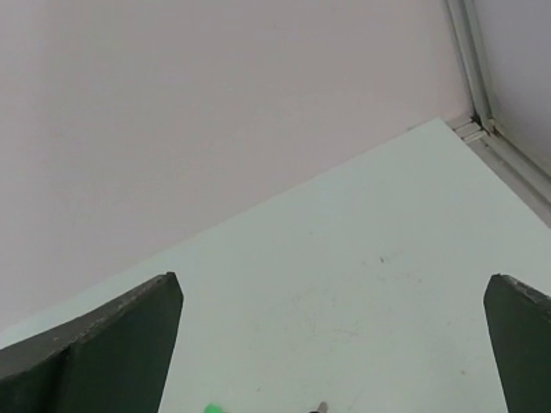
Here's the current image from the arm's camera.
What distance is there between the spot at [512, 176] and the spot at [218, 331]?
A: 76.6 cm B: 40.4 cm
B

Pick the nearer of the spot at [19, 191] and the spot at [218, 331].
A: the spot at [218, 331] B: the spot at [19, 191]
A

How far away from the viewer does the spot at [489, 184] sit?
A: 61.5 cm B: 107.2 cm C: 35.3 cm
A

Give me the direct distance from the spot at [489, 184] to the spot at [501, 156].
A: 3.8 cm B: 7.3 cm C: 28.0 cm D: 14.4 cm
B

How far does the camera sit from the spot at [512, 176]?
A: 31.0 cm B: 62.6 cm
B

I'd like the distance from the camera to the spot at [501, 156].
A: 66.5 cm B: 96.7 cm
A

